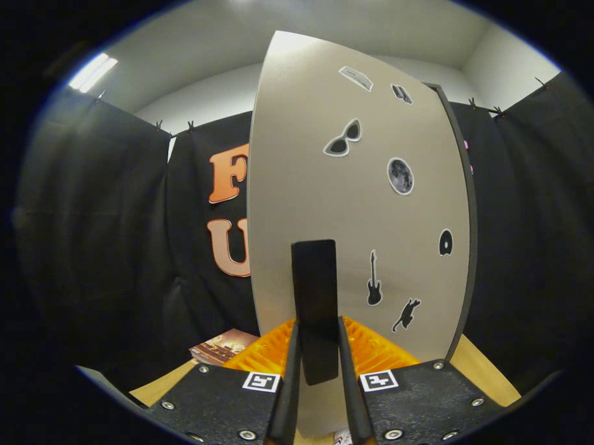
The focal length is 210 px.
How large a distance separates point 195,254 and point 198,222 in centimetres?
13.2

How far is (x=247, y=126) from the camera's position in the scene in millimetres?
680

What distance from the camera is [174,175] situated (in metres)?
0.75

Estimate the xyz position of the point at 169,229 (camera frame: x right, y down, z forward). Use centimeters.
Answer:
(-51.2, 2.8, 74.4)

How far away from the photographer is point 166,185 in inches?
30.25

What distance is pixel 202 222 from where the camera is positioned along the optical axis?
0.69m

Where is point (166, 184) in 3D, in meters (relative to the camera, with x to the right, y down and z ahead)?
(-0.557, -0.186, 0.768)

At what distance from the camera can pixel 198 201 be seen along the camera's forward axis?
70.6 cm

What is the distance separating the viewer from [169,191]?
2.475ft

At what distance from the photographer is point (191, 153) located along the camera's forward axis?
28.93 inches

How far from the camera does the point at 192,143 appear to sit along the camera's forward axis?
737 mm

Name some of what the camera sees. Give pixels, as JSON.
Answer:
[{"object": "booklet", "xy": [220, 347]}, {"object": "cabinet door", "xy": [356, 203]}]
